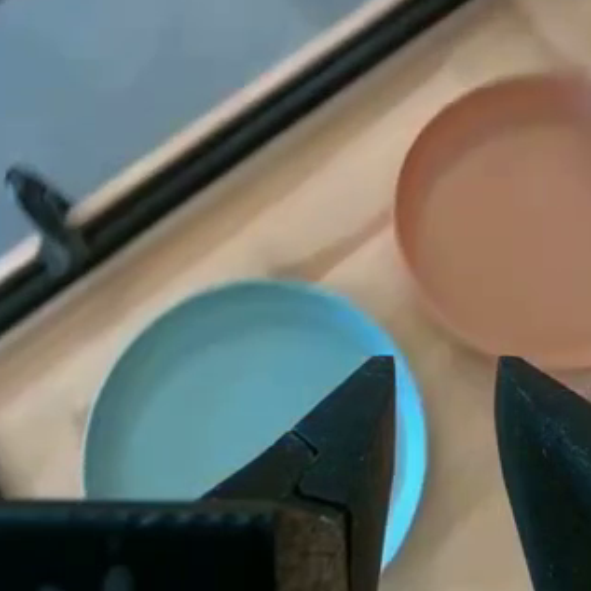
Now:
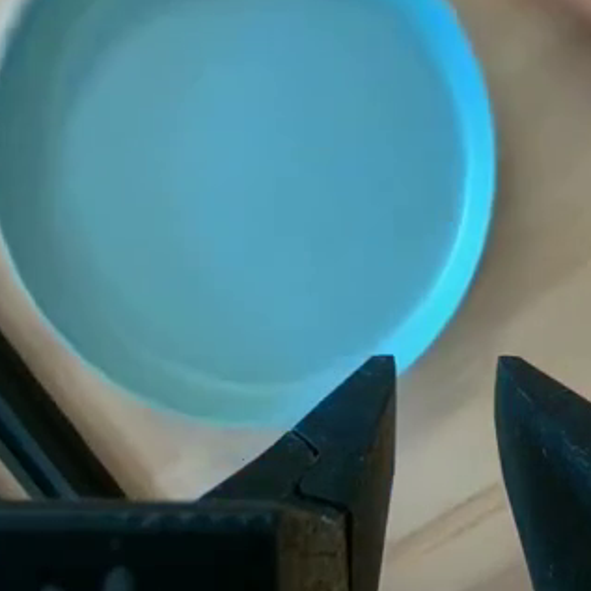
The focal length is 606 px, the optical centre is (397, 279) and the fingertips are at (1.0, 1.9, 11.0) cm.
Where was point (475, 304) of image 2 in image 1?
[416, 539]
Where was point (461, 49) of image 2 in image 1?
[401, 365]
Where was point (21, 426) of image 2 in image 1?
out of view
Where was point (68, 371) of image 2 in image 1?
out of view
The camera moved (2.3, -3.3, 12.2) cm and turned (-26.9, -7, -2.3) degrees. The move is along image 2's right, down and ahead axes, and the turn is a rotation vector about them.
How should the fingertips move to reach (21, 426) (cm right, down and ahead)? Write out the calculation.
In image 1: out of view, so can't triangulate
Depth: about 24.8 cm
Right of the camera: about -15.6 cm
Down from the camera: about 6.1 cm
From the fingertips = (right, down, depth) - fingertips = (-15.6, 6.1, 24.8) - (1.0, 1.9, 11.0) = (-16.6, 4.2, 13.8) cm
If I closed now, would that point be between the fingertips? no
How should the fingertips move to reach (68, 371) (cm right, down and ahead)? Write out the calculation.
In image 1: out of view, so can't triangulate
Depth: about 25.5 cm
Right of the camera: about -14.0 cm
Down from the camera: about 3.9 cm
From the fingertips = (right, down, depth) - fingertips = (-14.0, 3.9, 25.5) - (1.0, 1.9, 11.0) = (-15.0, 2.0, 14.5) cm
If I closed now, would that point be between the fingertips? no
